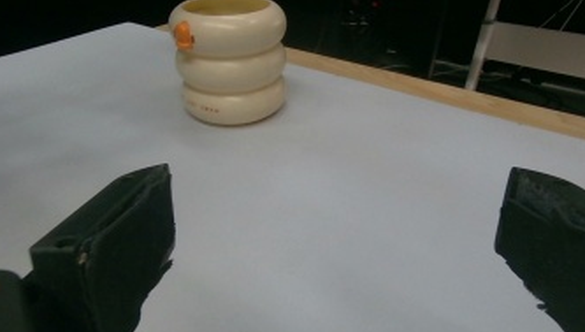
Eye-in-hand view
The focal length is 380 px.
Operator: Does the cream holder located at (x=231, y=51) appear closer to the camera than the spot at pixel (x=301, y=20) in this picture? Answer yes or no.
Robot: yes
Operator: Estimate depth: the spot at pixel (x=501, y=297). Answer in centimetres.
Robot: 20.7 cm or so.
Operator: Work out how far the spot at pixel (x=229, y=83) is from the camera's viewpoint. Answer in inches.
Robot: Looks like 12.9 in.
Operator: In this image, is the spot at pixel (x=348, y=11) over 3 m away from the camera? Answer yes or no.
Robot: no
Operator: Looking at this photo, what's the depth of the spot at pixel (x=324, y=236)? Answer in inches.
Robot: Roughly 9.6 in.
